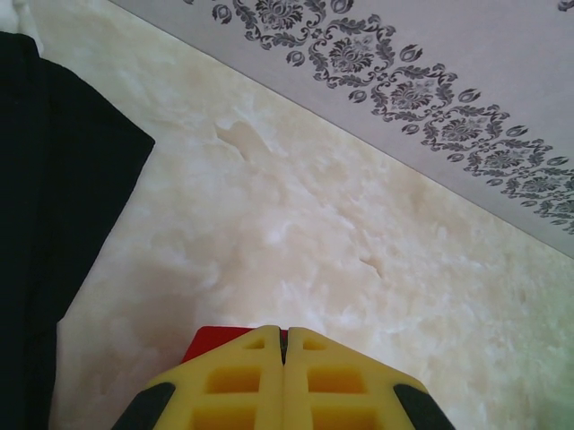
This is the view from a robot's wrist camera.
Question: How far is point x=173, y=251 from me, looking through this camera?
Answer: 23.2 cm

Question: Distance of point x=285, y=184 from the lens?
Answer: 28.4 cm

Question: closer one? point x=249, y=367 / point x=109, y=191
Answer: point x=249, y=367

Question: Which sits closer to the camera, point x=155, y=345 or point x=35, y=207, in this frame?
Answer: point x=35, y=207

Question: How far is point x=107, y=129 from me, looking through this camera?
Answer: 19.4 cm

Question: Based on this photo, what's the distance between point x=109, y=191 and point x=35, y=207?
Answer: 4.6 cm

Question: Next, the distance between point x=155, y=345 and point x=285, y=184.
Answer: 14.9 cm

